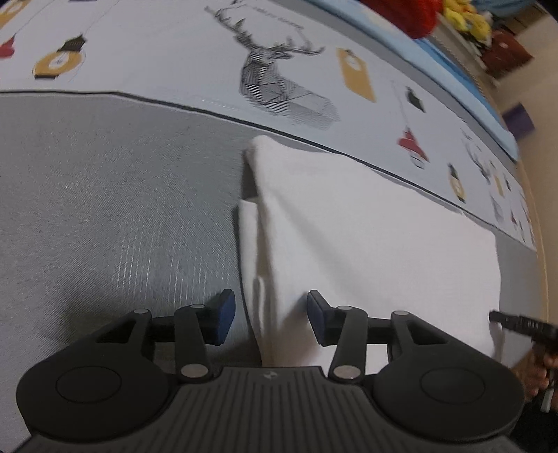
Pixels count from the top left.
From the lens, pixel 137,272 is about 15 centimeters away.
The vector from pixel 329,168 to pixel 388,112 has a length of 22 centimeters.
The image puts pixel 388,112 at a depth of 34 centimeters.
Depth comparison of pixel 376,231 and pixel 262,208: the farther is pixel 376,231.
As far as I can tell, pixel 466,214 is 37 centimeters from the camera.
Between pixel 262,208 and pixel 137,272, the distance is 9 centimeters.
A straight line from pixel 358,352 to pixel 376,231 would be 16 centimeters long.
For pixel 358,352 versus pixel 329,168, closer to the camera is pixel 358,352.
